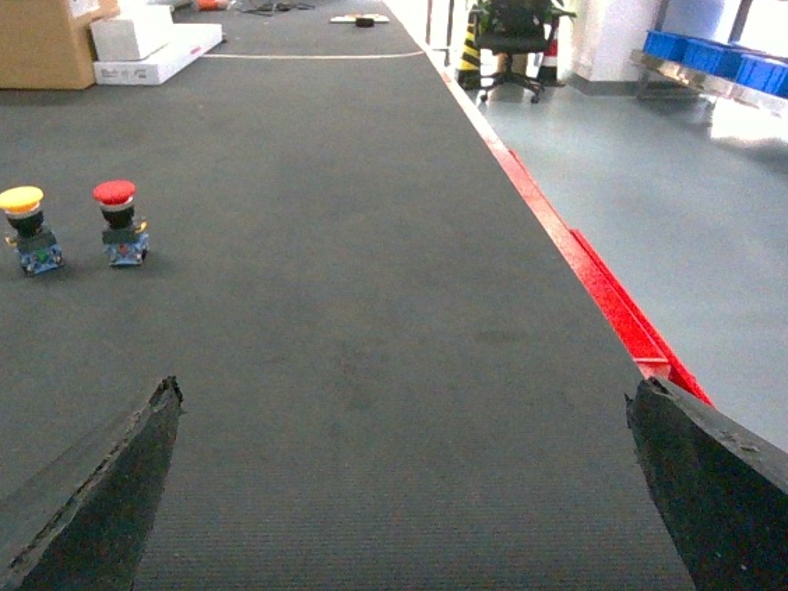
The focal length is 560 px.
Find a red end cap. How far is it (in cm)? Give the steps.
Position in the image: (112, 193)
Opposite edges: (92, 192), (134, 192)
Apparent size = 134 - 92 = 42 px
Real size ≈ 3.8 cm
Distance from the camera = focal length * real size / apparent size = 560 * 3.8 / 42 = 50.7 cm
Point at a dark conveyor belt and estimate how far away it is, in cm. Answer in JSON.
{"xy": [404, 377], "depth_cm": 42.3}
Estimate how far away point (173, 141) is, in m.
0.886
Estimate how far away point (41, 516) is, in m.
0.067
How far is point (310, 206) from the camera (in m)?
0.689
